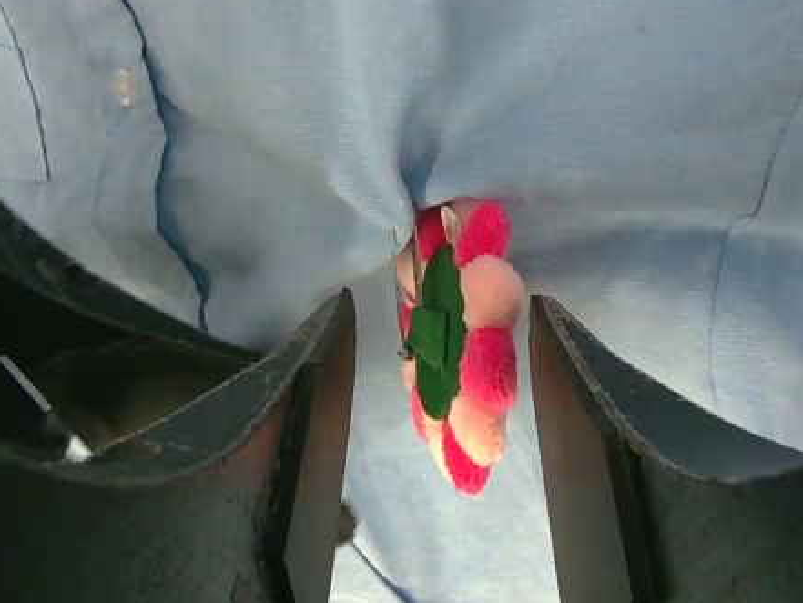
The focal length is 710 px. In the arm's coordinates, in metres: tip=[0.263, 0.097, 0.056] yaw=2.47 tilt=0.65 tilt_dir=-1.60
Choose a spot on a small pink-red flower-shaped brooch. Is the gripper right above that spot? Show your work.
Small pink-red flower-shaped brooch: pixel (459, 367)
Where the gripper would land: (458, 296)
Error right in the image: about 0.003 m
Error up in the image: about -0.015 m
Image right, in the arm's axes = (cos(yaw), sin(yaw)) = (cos(2.47), sin(2.47)) = (-0.783, 0.622)
Image up, in the arm's axes = (-sin(yaw), cos(yaw)) = (-0.622, -0.783)
Move = error right * image right + error up * image up = 0.003 * (-0.783, 0.622) + (-0.015) * (-0.622, -0.783) = (0.007, 0.014) m
Goal = tip + move = (0.263, 0.097) + (0.007, 0.014) = (0.270, 0.111) m
Distance to move = sqrt(0.007^2 + 0.014^2) = 0.016 m
Lined up (within 0.02 m)? 0.016 < 0.02, so yes
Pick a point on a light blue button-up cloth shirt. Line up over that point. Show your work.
Light blue button-up cloth shirt: pixel (601, 11)
Where the gripper would land: (458, 296)
Error right in the image: about 0.021 m
Error up in the image: about 0.059 m
Image right, in the arm's axes = (cos(yaw), sin(yaw)) = (cos(2.47), sin(2.47)) = (-0.783, 0.622)
Image up, in the arm's axes = (-sin(yaw), cos(yaw)) = (-0.622, -0.783)
Move = error right * image right + error up * image up = 0.021 * (-0.783, 0.622) + 0.059 * (-0.622, -0.783) = (-0.053, -0.033) m
Goal = tip + move = (0.263, 0.097) + (-0.053, -0.033) = (0.210, 0.064) m
Distance to move = sqrt((-0.053)^2 + (-0.033)^2) = 0.062 m
Lined up to begin with (within 0.02 m)? 0.062 >= 0.02, so no
